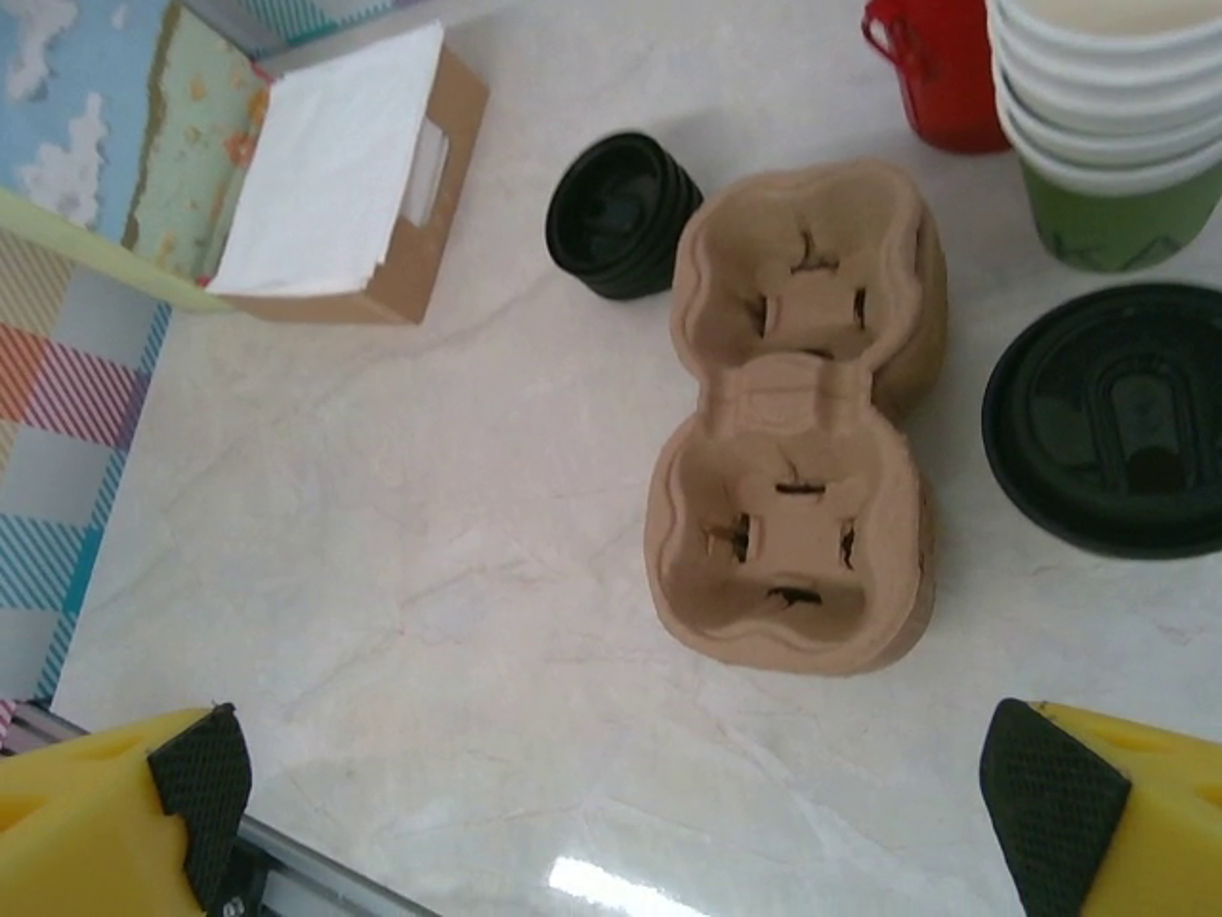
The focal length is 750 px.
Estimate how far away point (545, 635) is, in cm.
44.9
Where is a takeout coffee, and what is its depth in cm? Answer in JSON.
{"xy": [1125, 419], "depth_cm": 22.5}
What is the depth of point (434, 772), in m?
0.463
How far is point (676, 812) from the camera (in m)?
0.382
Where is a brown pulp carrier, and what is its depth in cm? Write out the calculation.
Pixel: (800, 419)
Edges: (783, 671), (810, 168)
Apparent size = √((810 − 783)² + (671 − 168)²) = 504 px
Physical size ≈ 21.0 cm
Distance from the camera = focal length × physical size / apparent size = 750 × 21.0 / 504 = 31.2 cm
